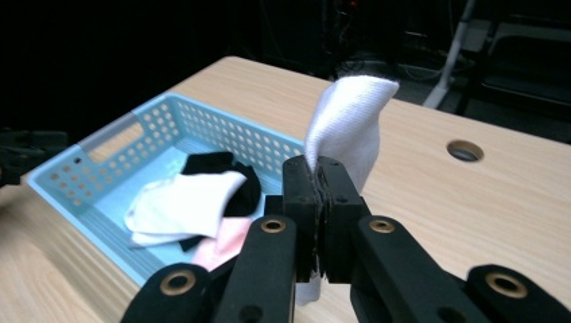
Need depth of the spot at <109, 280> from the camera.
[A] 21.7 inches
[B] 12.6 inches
[B] 12.6 inches
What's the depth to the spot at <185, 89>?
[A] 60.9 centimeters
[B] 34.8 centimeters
[A] 60.9 centimeters
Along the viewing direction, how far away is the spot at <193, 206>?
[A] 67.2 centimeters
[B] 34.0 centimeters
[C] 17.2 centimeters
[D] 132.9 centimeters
[B] 34.0 centimeters
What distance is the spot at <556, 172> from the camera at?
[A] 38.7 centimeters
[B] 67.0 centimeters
[A] 38.7 centimeters
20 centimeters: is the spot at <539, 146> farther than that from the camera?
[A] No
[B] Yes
[B] Yes
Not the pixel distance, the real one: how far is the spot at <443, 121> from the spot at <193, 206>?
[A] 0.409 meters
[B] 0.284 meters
[A] 0.409 meters
